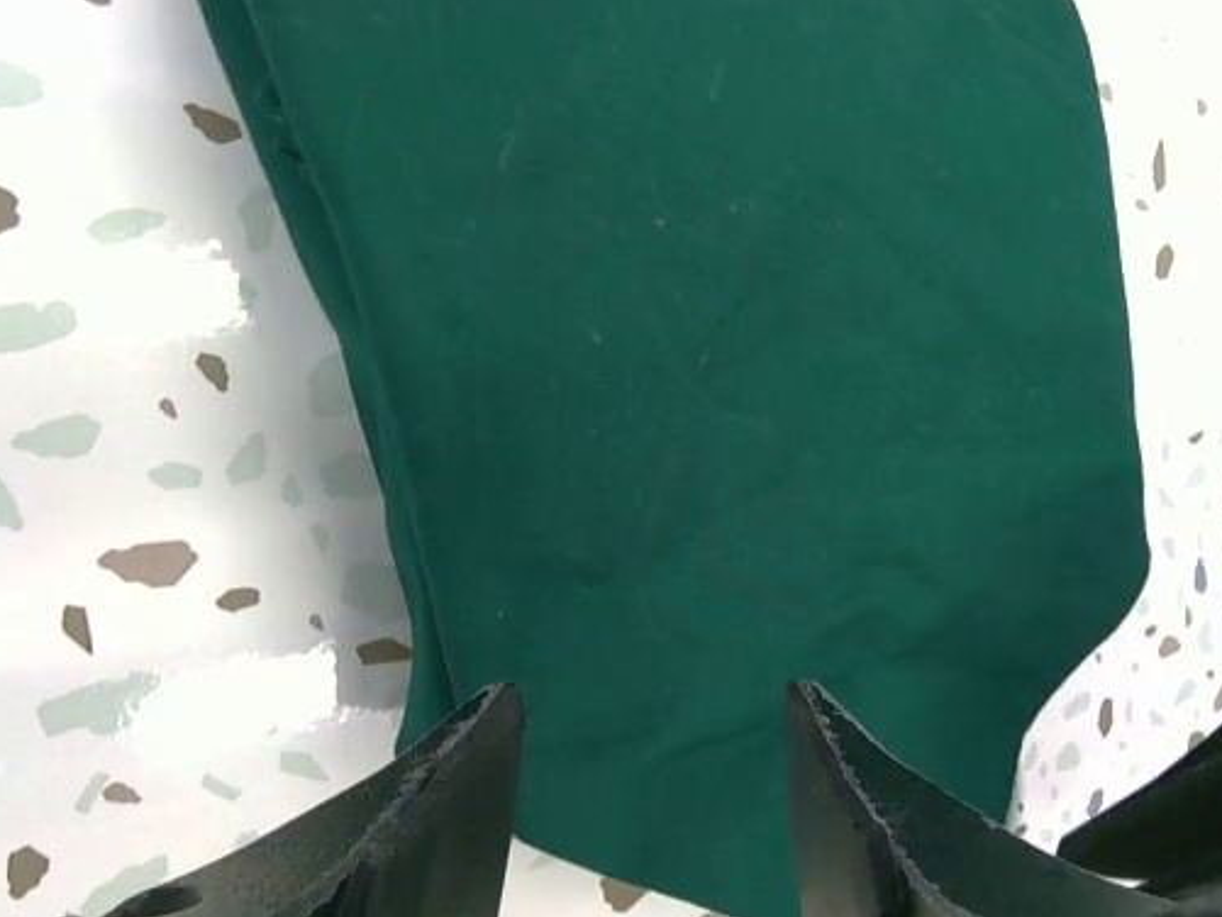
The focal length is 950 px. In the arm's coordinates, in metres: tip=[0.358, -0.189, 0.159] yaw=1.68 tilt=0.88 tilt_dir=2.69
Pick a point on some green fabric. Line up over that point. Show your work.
Green fabric: pixel (708, 247)
Spot straight below the gripper: (431, 583)
Error right in the image ≈ 0.079 m
Error up in the image ≈ 0.089 m
Image right, in the arm's axes = (cos(yaw), sin(yaw)) = (cos(1.68), sin(1.68)) = (-0.109, 0.994)
Image up, in the arm's axes = (-sin(yaw), cos(yaw)) = (-0.994, -0.109)
Move = error right * image right + error up * image up = 0.079 * (-0.109, 0.994) + 0.089 * (-0.994, -0.109) = (-0.097, 0.069) m
New position = tip + move = (0.358, -0.189) + (-0.097, 0.069) = (0.261, -0.120) m
Length of the move = sqrt((-0.097)^2 + 0.069^2) = 0.119 m
Lined up before the move (within 0.02 m)? 0.119 >= 0.02, so no
